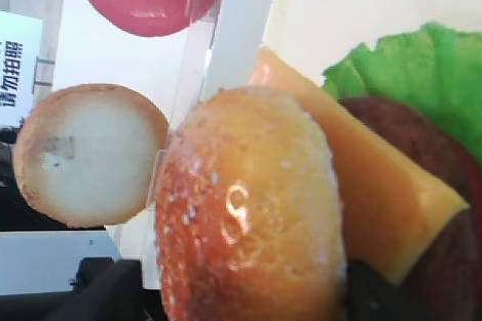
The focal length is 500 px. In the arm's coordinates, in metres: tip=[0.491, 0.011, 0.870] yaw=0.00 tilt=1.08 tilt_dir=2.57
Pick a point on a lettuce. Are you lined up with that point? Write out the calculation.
Lettuce: at (467, 79)
Spot straight below the gripper: (238, 292)
Offset right in the picture ≈ 0.026 m
Offset up in the picture ≈ 0.058 m
Picture right, in the arm's axes = (cos(yaw), sin(yaw)) = (cos(0.00), sin(0.00)) = (1.000, 0.000)
Picture up, in the arm's axes = (-sin(yaw), cos(yaw)) = (0.000, 1.000)
Move = offset right × picture right + offset up × picture up = 0.026 × (1.000, 0.000) + 0.058 × (0.000, 1.000) = (0.026, 0.058) m
Goal = tip + move = (0.491, 0.011) + (0.026, 0.058) = (0.517, 0.069) m
Length of the move = √(0.026² + 0.058²) = 0.064 m
Lined up (within 0.02 m)? 0.064 ≥ 0.02, so no
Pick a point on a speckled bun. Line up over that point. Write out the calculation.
Speckled bun: at (252, 251)
Spot straight below the gripper: (238, 292)
Offset right in the picture ≈ 0.021 m
Offset up in the picture ≈ 0.010 m
Picture right, in the arm's axes = (cos(yaw), sin(yaw)) = (cos(0.00), sin(0.00)) = (1.000, 0.000)
Picture up, in the arm's axes = (-sin(yaw), cos(yaw)) = (0.000, 1.000)
Move = offset right × picture right + offset up × picture up = 0.021 × (1.000, 0.000) + 0.010 × (0.000, 1.000) = (0.021, 0.010) m
Goal = tip + move = (0.491, 0.011) + (0.021, 0.010) = (0.512, 0.021) m
Length of the move = √(0.021² + 0.010²) = 0.023 m
Already lined up (within 0.02 m)? 0.023 ≥ 0.02, so no
